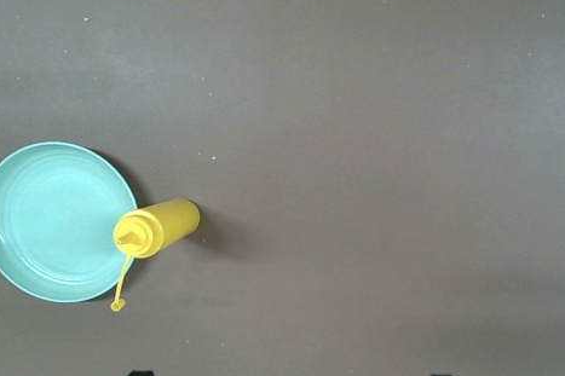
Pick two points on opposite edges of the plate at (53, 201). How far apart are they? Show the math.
Physical size ≈ 19.7 cm
Edge pixels: (37, 296), (71, 144)
Apparent size = √((71 - 37)² + (296 - 144)²) = 156 px
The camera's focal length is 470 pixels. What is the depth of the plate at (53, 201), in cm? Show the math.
Depth = focal length × physical size / apparent size = 470 × 19.7 / 156 = 59.4 cm
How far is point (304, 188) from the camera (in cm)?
57.8
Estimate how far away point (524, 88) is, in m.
0.56
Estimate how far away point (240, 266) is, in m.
0.59
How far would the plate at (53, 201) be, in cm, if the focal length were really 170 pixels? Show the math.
Depth = focal length × physical size / apparent size = 170 × 19.7 / 156 = 21.5 cm
